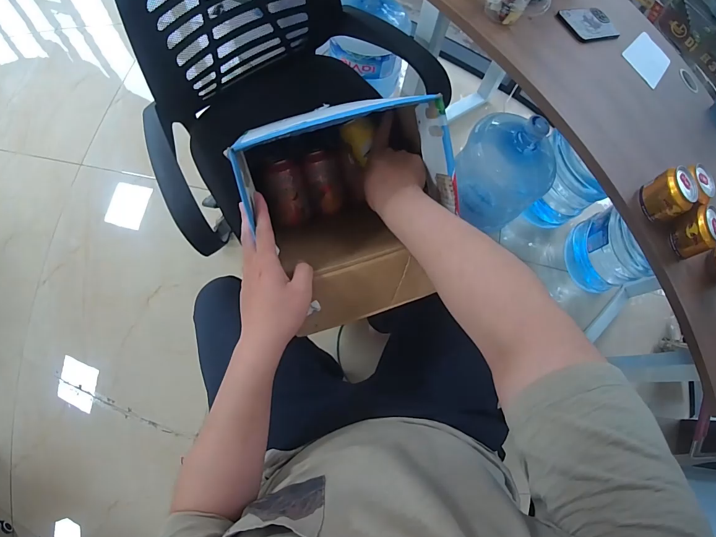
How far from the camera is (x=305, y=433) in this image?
0.494m

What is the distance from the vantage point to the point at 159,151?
1.971 ft

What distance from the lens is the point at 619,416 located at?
0.201 metres

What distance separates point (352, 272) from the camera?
1.531 feet

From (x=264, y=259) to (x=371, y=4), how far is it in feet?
3.018

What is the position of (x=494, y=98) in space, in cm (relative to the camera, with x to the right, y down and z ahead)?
(54.4, -64.6, 130.6)

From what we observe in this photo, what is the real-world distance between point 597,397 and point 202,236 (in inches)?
24.45

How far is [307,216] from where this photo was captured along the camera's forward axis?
2.058 feet

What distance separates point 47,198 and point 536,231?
186.4 centimetres

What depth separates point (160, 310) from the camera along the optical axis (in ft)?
3.603

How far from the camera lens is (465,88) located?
135.1cm

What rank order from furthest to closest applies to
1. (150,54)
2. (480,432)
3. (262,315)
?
(150,54), (480,432), (262,315)

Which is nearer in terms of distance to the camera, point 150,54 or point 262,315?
point 262,315

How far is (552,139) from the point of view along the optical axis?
923mm

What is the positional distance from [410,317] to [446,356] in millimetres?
82

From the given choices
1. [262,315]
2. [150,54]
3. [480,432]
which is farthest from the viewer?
[150,54]

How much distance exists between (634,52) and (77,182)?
1799 mm

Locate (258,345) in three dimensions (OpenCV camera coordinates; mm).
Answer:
(-103, 82, 383)

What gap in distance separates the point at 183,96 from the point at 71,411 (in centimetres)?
115.0

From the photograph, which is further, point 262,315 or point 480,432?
point 480,432

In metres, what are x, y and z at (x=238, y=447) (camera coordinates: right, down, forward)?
(-0.123, 0.194, 0.360)

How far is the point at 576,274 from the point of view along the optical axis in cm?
118.6
